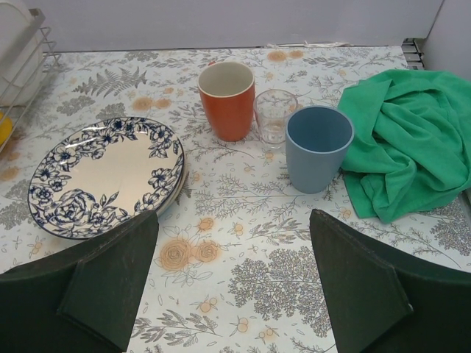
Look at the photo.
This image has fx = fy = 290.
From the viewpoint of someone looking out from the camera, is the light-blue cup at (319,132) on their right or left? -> right
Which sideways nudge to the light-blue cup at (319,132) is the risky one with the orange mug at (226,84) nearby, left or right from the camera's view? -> left
